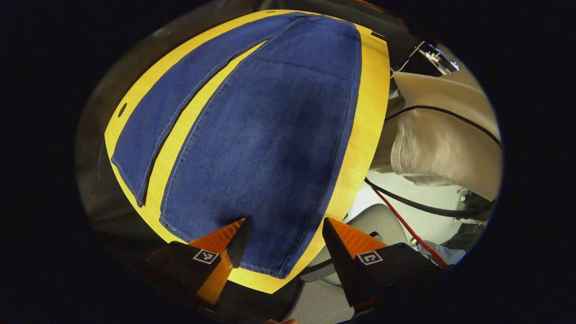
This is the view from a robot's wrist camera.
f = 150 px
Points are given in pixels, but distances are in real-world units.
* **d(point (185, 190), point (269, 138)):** 4.7 in
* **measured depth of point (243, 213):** 5.2 in
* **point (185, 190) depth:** 5.2 in
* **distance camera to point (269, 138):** 5.5 in
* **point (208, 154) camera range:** 5.4 in
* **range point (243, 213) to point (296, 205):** 2.1 in
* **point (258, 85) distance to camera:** 5.9 in
